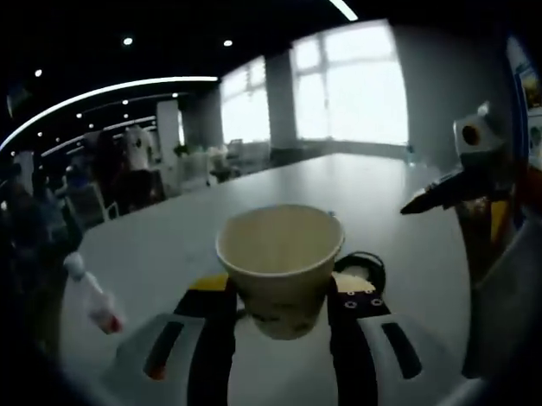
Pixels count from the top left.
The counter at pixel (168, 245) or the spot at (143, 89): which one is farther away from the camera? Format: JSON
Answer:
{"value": "spot at (143, 89)"}
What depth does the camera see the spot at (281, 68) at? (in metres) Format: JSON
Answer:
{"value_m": 2.521}
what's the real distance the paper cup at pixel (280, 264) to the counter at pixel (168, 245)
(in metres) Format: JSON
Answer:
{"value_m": 0.453}
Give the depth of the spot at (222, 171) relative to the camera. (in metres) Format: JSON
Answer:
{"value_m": 2.921}
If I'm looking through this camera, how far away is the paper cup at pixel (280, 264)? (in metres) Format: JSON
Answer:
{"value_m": 0.134}
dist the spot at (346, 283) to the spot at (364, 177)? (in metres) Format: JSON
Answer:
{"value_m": 1.015}
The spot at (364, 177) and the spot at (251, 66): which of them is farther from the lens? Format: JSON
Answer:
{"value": "spot at (251, 66)"}
